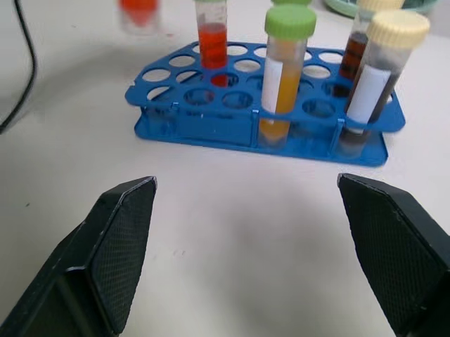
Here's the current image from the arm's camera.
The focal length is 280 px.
**Question:** Find the true width of the white label seen at (374,78).
A. 7.8 cm B. 3.8 cm C. 1.8 cm
**Answer:** C.

**Question:** What's the range from the camera to the white label seen at (374,78)?
A. 19.4 cm B. 42.5 cm
**Answer:** A.

**Question:** Estimate the physical length of the white label seen at (374,78) from the picture.
A. 4.2 cm B. 6.0 cm
**Answer:** A.

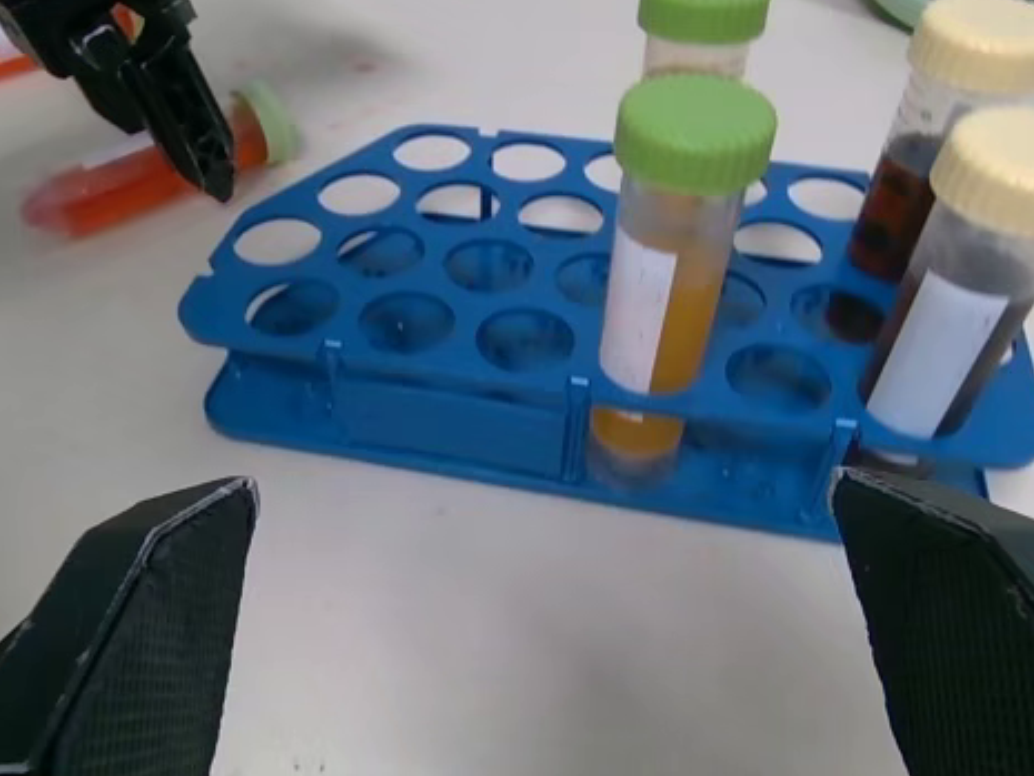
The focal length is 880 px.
**Question:** Find the true width of the green cap seen at (692,132).
A. 3.2 cm B. 6.3 cm C. 1.6 cm D. 12.4 cm
**Answer:** A.

**Question:** What's the range from the camera to the white label seen at (950,323)?
A. 19.5 cm B. 40.0 cm C. 82.3 cm D. 168.9 cm
**Answer:** A.

